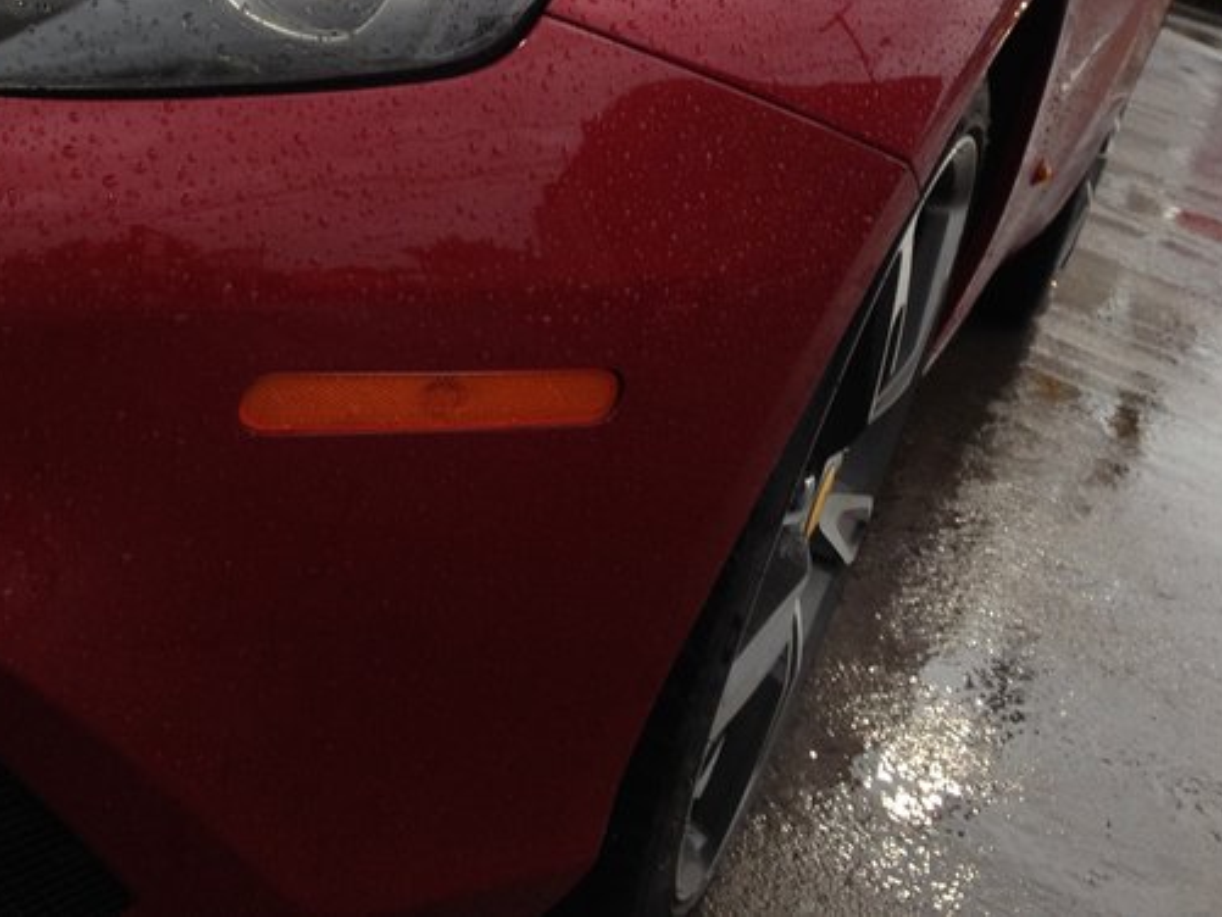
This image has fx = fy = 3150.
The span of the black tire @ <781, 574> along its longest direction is 0.6 m.
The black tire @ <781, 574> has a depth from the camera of 2.0 m.
